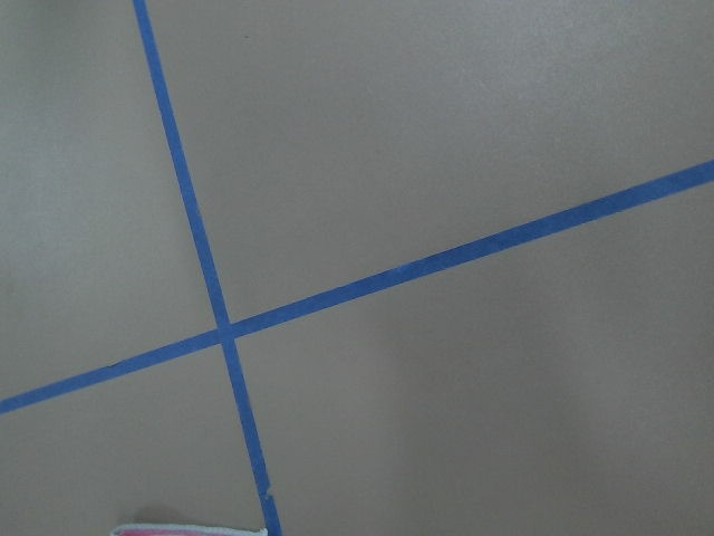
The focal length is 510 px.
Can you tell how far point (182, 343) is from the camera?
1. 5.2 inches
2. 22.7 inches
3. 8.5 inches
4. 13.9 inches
4.
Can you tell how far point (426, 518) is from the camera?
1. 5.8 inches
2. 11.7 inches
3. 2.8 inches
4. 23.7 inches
2.
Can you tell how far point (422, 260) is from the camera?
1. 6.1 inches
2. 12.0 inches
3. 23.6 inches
2.
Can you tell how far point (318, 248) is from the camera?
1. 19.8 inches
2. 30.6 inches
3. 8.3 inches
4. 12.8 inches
4.
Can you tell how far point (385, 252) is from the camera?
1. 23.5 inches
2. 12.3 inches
2.
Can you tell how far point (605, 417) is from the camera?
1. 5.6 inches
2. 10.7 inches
2.
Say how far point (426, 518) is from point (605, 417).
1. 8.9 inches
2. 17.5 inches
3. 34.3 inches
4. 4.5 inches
4.
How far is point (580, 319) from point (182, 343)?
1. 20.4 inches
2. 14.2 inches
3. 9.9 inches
3.
